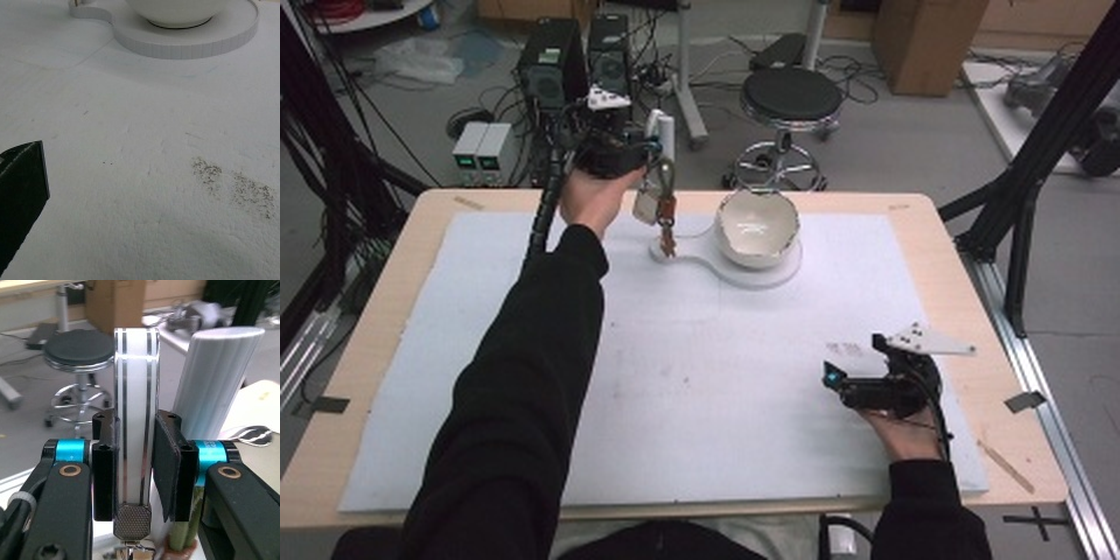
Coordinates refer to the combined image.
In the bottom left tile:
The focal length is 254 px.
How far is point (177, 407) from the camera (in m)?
0.083
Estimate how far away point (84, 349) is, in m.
1.037
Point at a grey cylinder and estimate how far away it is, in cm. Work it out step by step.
Pixel: (213, 378)
Endpoints: (184, 365), (238, 390)
Span in the image = √((238 - 184)² + (390 - 365)²) = 60 px
Actual span ≈ 2.0 cm
Distance = focal length · actual span / span in the image = 254 · 2.0 / 60 = 8.5 cm
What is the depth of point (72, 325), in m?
2.369
